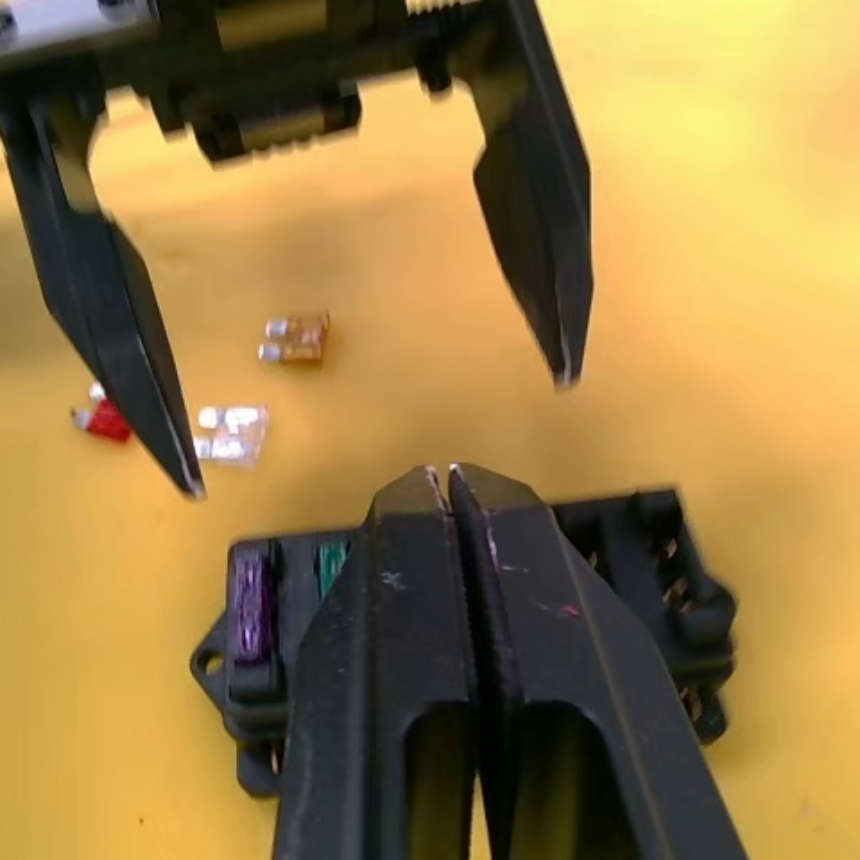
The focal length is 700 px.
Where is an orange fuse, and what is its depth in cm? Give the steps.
Location: (296, 337)
Endpoints: (264, 338), (325, 338)
Size in pixels = 325 - 264 = 61 px
Physical size ~ 1.8 cm
Distance = focal length * physical size / size in pixels = 700 * 1.8 / 61 = 20.7 cm
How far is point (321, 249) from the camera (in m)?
0.216
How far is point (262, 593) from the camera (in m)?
0.131
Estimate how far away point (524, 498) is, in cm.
8.1
